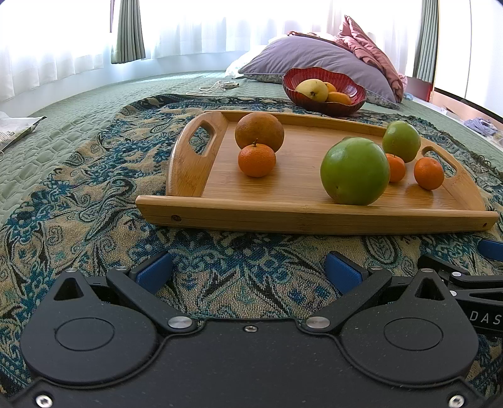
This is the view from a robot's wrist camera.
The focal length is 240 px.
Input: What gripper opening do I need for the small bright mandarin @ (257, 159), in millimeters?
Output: roughly 35 mm
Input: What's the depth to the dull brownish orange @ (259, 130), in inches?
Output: roughly 9 in
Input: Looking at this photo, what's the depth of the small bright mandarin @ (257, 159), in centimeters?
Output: roughly 21 cm
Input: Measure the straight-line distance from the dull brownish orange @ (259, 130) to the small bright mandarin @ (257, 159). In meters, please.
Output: roughly 0.04 m
